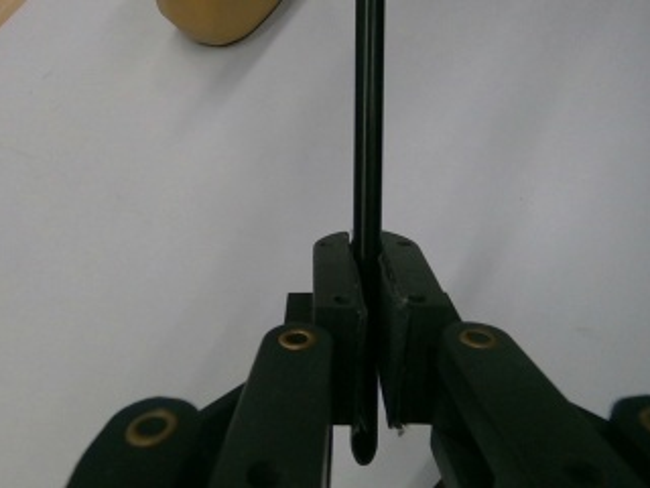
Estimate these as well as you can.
**Question:** Could you estimate how far pixel 189,289 is from the camera?
**Answer:** 19.3cm

**Question:** What depth would a depth sensor at the camera report for pixel 642,383?
**Answer:** 13.7cm

**Question:** I'm trying to figure out if pixel 581,216 or pixel 508,92 is closer to the camera. Which?
**Answer:** pixel 581,216

**Question:** Based on this photo, what's the distance between pixel 189,289 and pixel 636,139?
**Answer:** 18.9cm

**Question:** Depth reading at pixel 198,332?
**Answer:** 18.3cm

